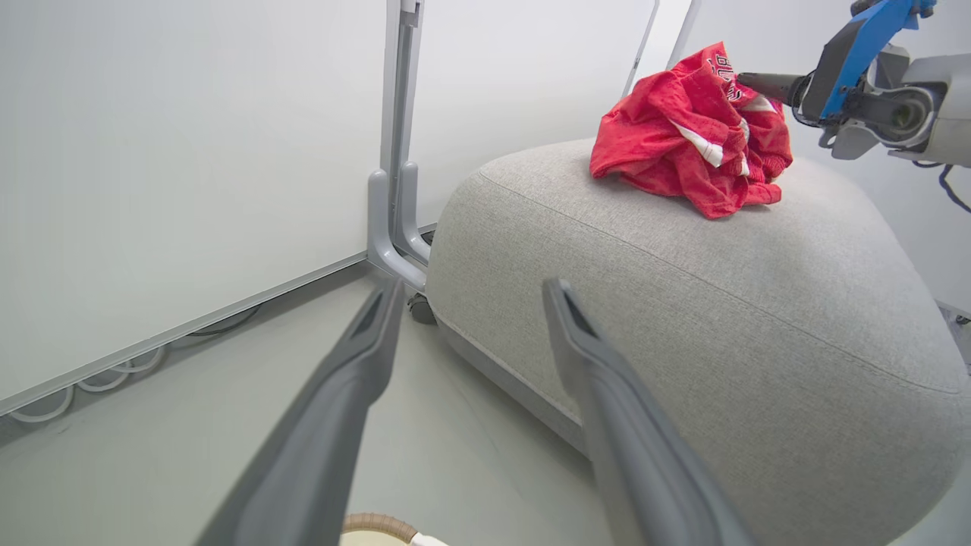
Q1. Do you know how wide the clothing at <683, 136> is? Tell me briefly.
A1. Something like 209 mm.

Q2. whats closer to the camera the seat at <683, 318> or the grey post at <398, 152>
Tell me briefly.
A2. Pretty sure it's the seat.

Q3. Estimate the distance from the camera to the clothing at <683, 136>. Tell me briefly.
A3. 374 mm.

